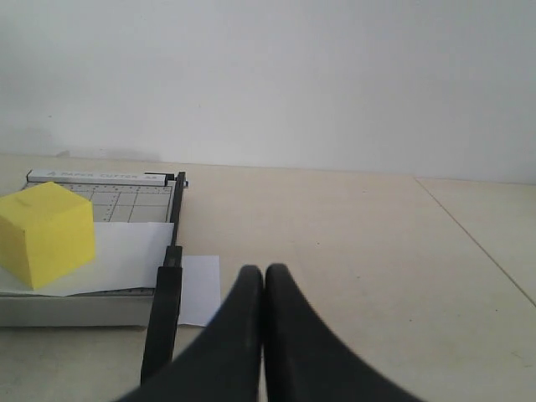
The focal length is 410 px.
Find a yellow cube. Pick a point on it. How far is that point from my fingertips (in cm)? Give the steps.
Where the fingertips would meet: pixel (264, 295), depth ≈ 12.1 cm
Yellow cube: pixel (47, 228), depth ≈ 33.9 cm
Forward = object depth - fingertip depth = 33.9 - 12.1 = 21.8 cm
Right of the fingertips ≈ -17.6 cm
Down from the fingertips ≈ 0.7 cm
Total distance = √(forward² + right² + down²) = √(21.8² + (-17.6)² + 0.7²) = 28.0 cm
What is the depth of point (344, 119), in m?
0.673
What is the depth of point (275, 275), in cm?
10.8
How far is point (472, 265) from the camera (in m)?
0.515
